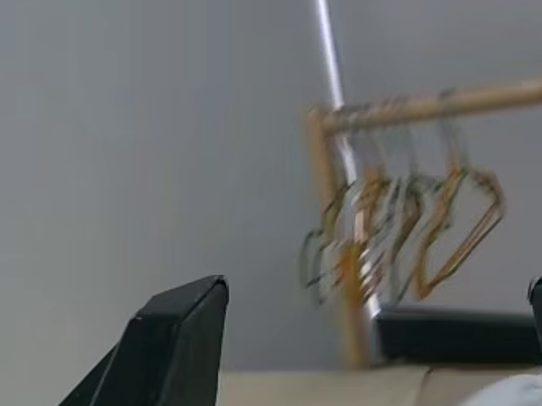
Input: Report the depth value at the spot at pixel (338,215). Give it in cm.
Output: 73.8 centimetres.
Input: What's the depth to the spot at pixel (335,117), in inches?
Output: 29.7 inches.
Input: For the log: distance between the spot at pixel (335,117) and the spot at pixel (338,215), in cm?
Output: 11.7 centimetres.
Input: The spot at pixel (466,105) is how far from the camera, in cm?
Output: 69.5 centimetres.
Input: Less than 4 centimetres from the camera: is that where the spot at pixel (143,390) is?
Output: No.
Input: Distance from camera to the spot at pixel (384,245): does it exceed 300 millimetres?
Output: Yes.
